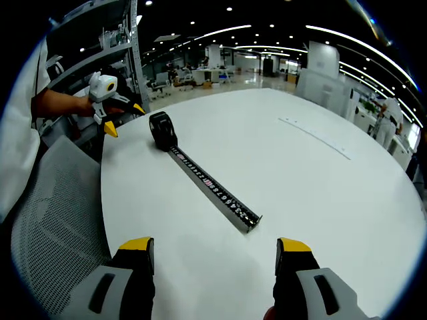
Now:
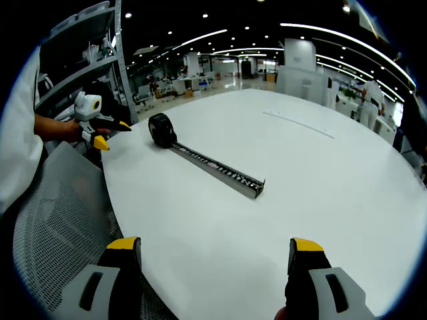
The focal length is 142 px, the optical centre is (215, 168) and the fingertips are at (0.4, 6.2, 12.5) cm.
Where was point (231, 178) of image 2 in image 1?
[225, 204]
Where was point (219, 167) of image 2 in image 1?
[215, 186]
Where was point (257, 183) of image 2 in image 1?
[252, 217]
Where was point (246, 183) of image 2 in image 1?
[240, 214]
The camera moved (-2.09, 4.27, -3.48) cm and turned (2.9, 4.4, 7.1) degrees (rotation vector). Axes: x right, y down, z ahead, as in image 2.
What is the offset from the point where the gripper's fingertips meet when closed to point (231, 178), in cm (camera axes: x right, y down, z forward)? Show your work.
Match in image 1: (225, 204)
Lens distortion: small
Corrected for the turn = (225, 204) rotated by (-2.9, -4.4, -7.1) degrees = (219, 211)
Disparity in y = 211 - 178 = 33 px
Pixels from centre = 211 - 168 = 43 px
Depth = (focal length * move down - pixels from centre * move ahead) / disparity = (142 * 4.27 - 43 * (-3.48)) / 33 = (606.34 - (-149.64)) / 33 = 755.98 / 33 = 22.9 cm
Right of the camera = (x - centre x) * depth / focal length = (231 - 215) * 22.9 / 142 = 2.6 cm
Down from the camera = (y - centre y) * depth / focal length = (178 - 168) * 22.9 / 142 = 1.6 cm
From the fingertips = (right, down, depth) - fingertips = (2.6, 1.6, 22.9) - (0.4, 6.2, 12.5) = (2.2, -4.6, 10.4) cm
Between the fingers? no
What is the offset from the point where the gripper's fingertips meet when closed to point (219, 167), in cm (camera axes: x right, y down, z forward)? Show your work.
Match in image 1: (215, 186)
Lens distortion: small
Corrected for the turn = (215, 186) rotated by (-2.9, -4.4, -7.1) degrees = (207, 194)
Disparity in y = 194 - 167 = 27 px
Pixels from centre = 194 - 168 = 26 px
Depth = (focal length * move down - pixels from centre * move ahead) / disparity = (142 * 4.27 - 26 * (-3.48)) / 27 = (606.34 - (-90.48)) / 27 = 696.82 / 27 = 25.8 cm
Right of the camera = (x - centre x) * depth / focal length = (219 - 215) * 25.8 / 142 = 0.7 cm
Down from the camera = (y - centre y) * depth / focal length = (167 - 168) * 25.8 / 142 = -0.2 cm
From the fingertips = (right, down, depth) - fingertips = (0.7, -0.2, 25.8) - (0.4, 6.2, 12.5) = (0.3, -6.4, 13.3) cm
Between the fingers? no
